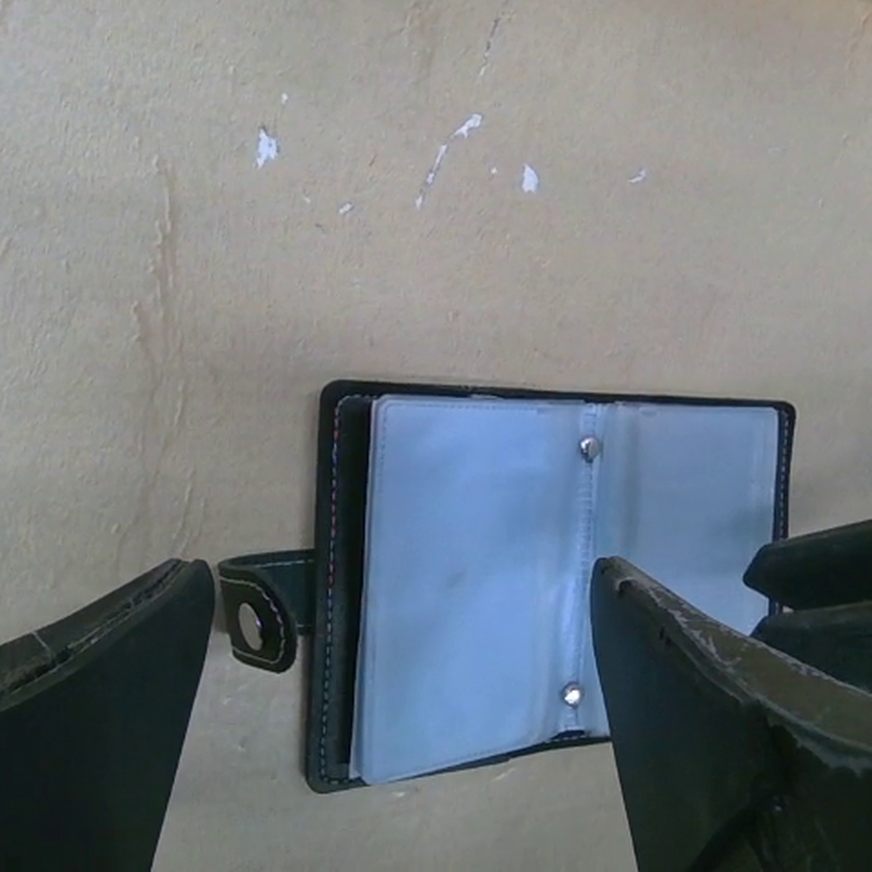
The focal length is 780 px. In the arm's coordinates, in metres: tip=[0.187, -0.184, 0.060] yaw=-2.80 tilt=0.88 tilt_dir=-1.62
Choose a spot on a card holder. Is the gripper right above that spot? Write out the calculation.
Card holder: pixel (487, 485)
Spot straight below the gripper: (328, 541)
Offset right in the picture ~ 0.040 m
Offset up in the picture ~ 0.012 m
Picture right, in the arm's axes = (cos(yaw), sin(yaw)) = (cos(-2.80), sin(-2.80)) = (-0.942, -0.335)
Picture up, in the arm's axes = (-sin(yaw), cos(yaw)) = (0.335, -0.942)
Move = offset right * picture right + offset up * picture up = 0.040 * (-0.942, -0.335) + 0.012 * (0.335, -0.942) = (-0.034, -0.025) m
Target = tip + move = (0.187, -0.184) + (-0.034, -0.025) = (0.153, -0.209) m
Distance to move = sqrt((-0.034)**2 + (-0.025)**2) = 0.042 m
Lined up (within 0.02 m)? 0.042 >= 0.02, so no
